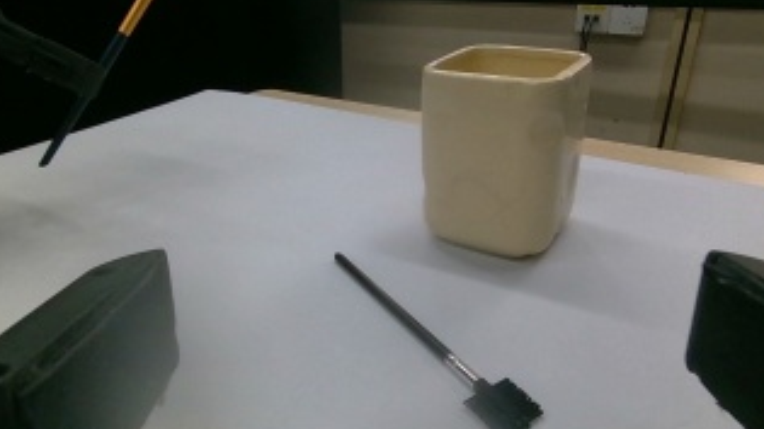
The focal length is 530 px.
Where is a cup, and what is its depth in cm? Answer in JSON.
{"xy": [505, 93], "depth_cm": 26.9}
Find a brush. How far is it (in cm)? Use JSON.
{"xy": [503, 405], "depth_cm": 22.0}
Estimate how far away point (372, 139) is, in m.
0.520
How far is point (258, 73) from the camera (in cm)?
158.0
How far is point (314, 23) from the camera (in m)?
1.413
